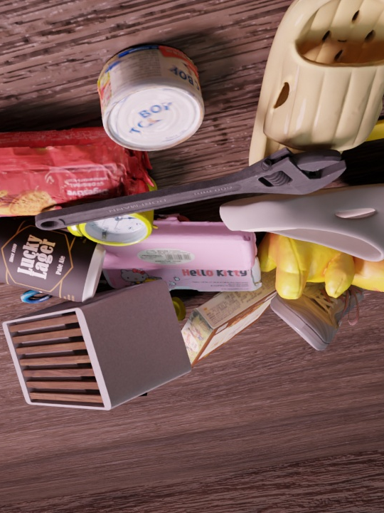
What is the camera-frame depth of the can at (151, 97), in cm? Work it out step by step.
Opposite edges: (99, 97), (202, 97)
Actual size parallel to the image plane ≈ 8.6 cm
Size in pixels = 202 - 99 = 103 px
Focal length ≈ 650 px
Distance from the camera = focal length * actual size / size in pixels = 650 * 8.6 / 103 = 54.3 cm
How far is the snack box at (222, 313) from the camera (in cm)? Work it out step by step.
Opposite edges: (184, 343), (274, 278)
Actual size parallel to the image plane ≈ 15.5 cm
Size in pixels = sqrt((274 - 184)^2 + (343 - 278)^2) = 111 px
Distance from the camera = focal length * actual size / size in pixels = 650 * 15.5 / 111 = 90.8 cm
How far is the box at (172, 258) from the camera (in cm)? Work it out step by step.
Opposite edges: (105, 250), (257, 257)
Actual size parallel to the image plane ≈ 18.2 cm
Size in pixels = sqrt((257 - 105)^2 + (257 - 250)^2) = 152 px
Distance from the camera = focal length * actual size / size in pixels = 650 * 18.2 / 152 = 77.8 cm
